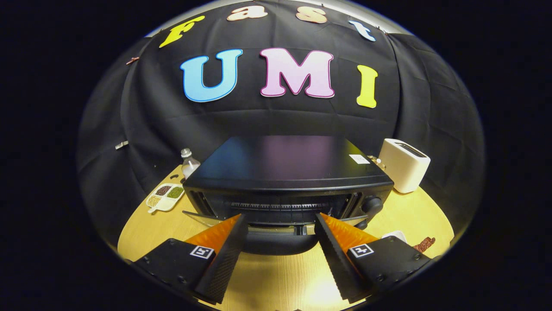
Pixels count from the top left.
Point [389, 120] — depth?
68.2 cm
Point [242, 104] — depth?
57.4 cm
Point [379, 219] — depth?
28.8 cm
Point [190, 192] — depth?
18.1 cm
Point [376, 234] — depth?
24.3 cm
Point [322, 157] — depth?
24.4 cm
